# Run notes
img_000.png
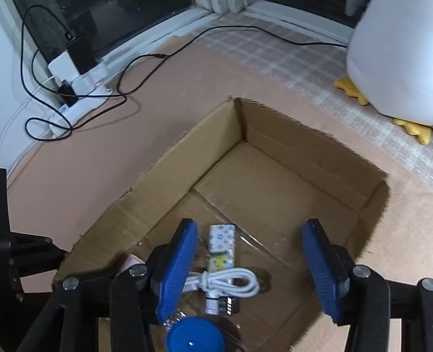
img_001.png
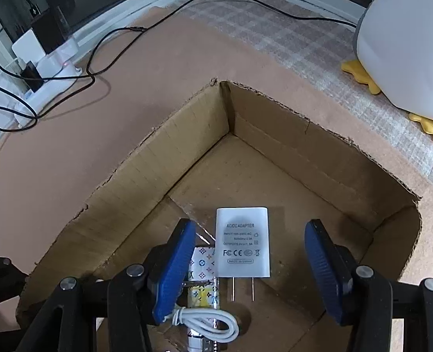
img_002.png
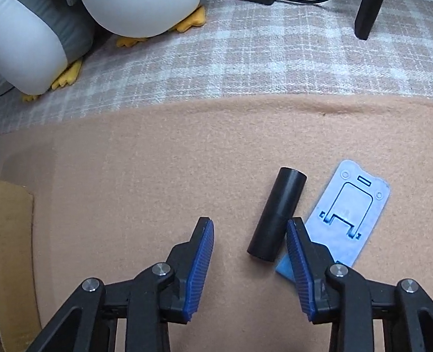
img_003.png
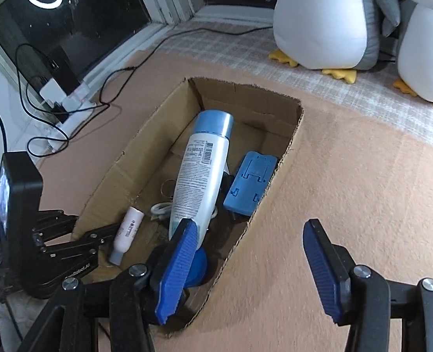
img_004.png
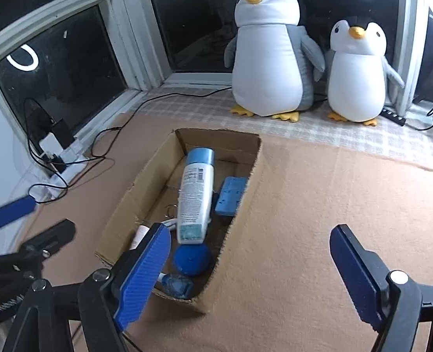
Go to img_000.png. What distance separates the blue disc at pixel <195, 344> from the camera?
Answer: 15.8 cm or so.
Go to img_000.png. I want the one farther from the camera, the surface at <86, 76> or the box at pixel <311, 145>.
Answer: The farther one is the surface at <86, 76>.
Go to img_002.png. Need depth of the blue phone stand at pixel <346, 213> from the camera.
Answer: 12.0 cm.
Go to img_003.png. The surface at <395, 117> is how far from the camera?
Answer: Approximately 25.7 cm.
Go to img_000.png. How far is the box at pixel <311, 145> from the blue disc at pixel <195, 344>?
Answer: Looks like 19.4 cm.
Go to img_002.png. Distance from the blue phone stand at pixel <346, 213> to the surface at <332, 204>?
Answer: Looks like 1.0 cm.
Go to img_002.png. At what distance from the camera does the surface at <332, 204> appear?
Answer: About 12.3 cm from the camera.
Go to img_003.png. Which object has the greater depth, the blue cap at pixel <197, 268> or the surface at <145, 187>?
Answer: The surface at <145, 187>.
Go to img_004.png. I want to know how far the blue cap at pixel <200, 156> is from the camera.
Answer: The blue cap at pixel <200, 156> sits about 35.8 cm away.
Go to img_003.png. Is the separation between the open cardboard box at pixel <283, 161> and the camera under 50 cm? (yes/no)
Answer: Yes.
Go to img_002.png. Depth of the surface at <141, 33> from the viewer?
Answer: The surface at <141, 33> sits about 19.5 cm away.
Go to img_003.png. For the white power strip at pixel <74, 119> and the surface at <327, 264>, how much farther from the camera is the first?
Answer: The white power strip at pixel <74, 119> is farther by 35.6 cm.
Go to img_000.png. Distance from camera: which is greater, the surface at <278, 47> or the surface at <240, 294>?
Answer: The farther one is the surface at <278, 47>.
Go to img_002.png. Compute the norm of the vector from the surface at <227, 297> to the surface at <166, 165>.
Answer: About 9.8 cm apart.
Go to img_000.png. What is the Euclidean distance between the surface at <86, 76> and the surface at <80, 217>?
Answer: Roughly 23.6 cm.
